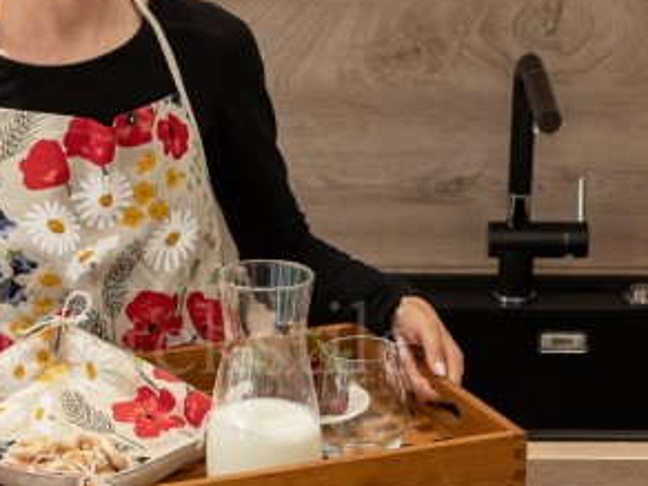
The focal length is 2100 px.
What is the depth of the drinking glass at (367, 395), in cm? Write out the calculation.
Edge pixels: (360, 333), (360, 454)
True size ≈ 9.7 cm
Size in the image = 454 − 333 = 121 px
Depth = focal length × true size ÷ size in the image = 2100 × 9.7 ÷ 121 = 168.3 cm
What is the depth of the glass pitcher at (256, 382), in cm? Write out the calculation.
Edge pixels: (262, 260), (262, 470)
True size ≈ 16.2 cm
Size in the image = 470 − 260 = 210 px
Depth = focal length × true size ÷ size in the image = 2100 × 16.2 ÷ 210 = 162.0 cm
